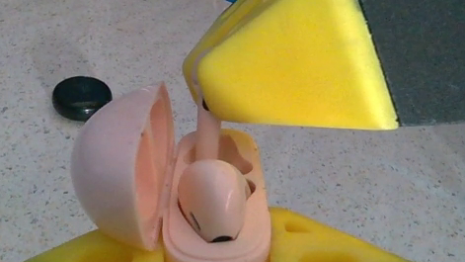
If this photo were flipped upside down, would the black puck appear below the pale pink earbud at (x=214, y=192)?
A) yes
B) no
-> A)
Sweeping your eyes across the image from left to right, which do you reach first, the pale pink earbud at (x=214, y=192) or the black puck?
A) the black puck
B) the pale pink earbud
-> A)
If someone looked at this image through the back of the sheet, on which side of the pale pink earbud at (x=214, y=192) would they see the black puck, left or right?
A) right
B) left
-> A)
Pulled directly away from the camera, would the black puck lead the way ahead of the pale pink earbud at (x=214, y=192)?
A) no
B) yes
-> B)
